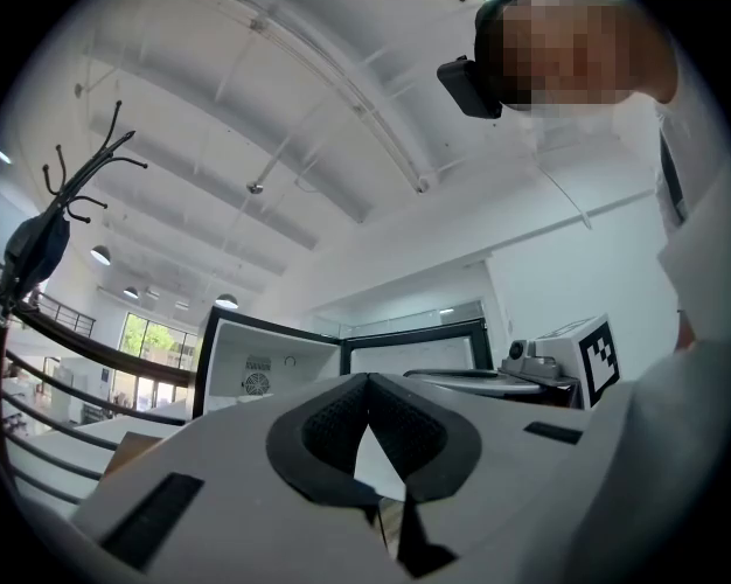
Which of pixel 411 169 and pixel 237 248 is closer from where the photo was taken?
pixel 411 169

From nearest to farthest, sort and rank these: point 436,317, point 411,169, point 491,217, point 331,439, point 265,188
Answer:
point 331,439, point 491,217, point 411,169, point 265,188, point 436,317

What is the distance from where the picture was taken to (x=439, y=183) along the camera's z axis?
8.744ft

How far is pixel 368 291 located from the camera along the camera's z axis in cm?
320.9

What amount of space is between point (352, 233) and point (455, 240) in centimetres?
218.2

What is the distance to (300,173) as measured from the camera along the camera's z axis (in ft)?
8.344

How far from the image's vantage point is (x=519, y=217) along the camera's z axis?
1.814 m

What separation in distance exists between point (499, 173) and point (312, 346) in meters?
3.451

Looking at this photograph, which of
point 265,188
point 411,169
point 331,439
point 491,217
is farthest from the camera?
point 265,188

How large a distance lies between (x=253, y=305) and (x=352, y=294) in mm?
4550

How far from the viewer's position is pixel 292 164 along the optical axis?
7.962 feet

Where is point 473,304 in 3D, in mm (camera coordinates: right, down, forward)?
(2376, 274, 3522)

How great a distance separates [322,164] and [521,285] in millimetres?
3698

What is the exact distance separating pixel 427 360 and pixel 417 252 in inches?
94.45

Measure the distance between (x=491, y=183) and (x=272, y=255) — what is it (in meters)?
5.214

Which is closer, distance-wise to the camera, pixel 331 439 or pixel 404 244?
pixel 331 439

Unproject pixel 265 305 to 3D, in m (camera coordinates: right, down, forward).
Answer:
(-3.241, 0.441, 5.286)

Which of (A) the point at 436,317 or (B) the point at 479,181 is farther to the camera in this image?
(A) the point at 436,317

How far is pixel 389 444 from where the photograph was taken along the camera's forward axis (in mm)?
80

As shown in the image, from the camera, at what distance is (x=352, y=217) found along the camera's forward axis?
3.394 m

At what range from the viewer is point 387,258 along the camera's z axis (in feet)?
9.745

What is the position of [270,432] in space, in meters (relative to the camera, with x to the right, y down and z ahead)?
(-0.036, 0.053, 0.051)

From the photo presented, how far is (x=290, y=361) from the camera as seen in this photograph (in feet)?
2.309
